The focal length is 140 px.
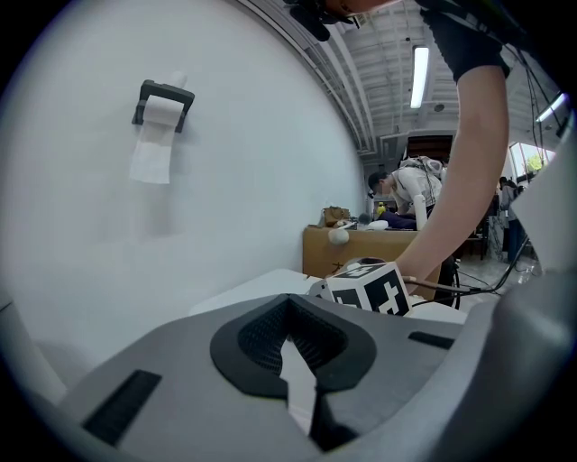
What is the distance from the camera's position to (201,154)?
39.6 cm

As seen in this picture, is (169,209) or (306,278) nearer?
(169,209)

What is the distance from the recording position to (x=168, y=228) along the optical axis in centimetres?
33.2

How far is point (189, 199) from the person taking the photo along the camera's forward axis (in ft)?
1.251

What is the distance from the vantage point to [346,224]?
95.3 centimetres

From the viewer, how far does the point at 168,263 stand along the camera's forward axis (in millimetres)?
330

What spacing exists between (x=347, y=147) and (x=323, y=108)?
997mm

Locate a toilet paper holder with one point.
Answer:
(160, 122)

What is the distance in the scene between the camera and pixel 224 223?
0.484 m

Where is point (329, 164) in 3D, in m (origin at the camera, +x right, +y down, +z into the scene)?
(0.426, -0.674, 1.317)

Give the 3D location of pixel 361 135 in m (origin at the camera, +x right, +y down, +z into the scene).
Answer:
(1.712, -2.213, 2.638)

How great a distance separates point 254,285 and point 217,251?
0.189 metres

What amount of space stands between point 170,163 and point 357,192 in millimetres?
2835

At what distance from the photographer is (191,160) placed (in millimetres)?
371

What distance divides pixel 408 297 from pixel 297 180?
2.770 ft

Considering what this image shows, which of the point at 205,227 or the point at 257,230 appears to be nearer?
the point at 205,227

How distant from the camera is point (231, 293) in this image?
35.3 cm

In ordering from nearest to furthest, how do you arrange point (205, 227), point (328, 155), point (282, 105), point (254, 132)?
point (205, 227) → point (254, 132) → point (282, 105) → point (328, 155)
